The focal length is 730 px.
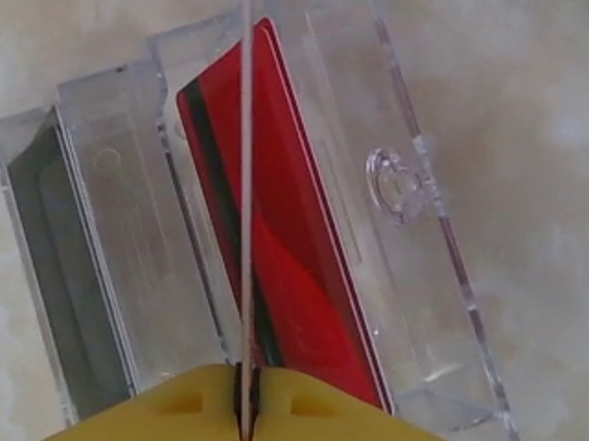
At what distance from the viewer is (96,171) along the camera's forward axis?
23.1 centimetres

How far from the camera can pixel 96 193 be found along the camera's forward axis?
23.2cm

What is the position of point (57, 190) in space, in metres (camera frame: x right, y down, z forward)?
(-0.077, -0.010, 0.230)

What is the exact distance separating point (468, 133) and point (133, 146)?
0.116 m

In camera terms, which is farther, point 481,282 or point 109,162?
point 481,282

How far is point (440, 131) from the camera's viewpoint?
0.255 metres

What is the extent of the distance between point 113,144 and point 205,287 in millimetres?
56

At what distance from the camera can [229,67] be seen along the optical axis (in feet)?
0.555

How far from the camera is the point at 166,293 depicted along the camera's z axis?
237 mm

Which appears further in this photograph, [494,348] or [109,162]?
[494,348]

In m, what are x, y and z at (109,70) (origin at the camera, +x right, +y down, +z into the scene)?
(-0.061, -0.049, 0.231)

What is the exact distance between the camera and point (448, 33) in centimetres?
25.7

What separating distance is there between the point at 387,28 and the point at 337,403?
0.635 feet

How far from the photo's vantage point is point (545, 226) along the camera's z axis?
26.1 centimetres

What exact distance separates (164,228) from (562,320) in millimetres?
140

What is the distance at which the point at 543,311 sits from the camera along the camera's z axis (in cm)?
26.0

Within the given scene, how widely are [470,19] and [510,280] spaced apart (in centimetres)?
9.3

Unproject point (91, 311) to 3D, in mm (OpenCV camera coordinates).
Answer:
(-65, 29, 233)

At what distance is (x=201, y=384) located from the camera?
0.086 metres

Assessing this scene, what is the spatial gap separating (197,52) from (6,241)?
0.088 m
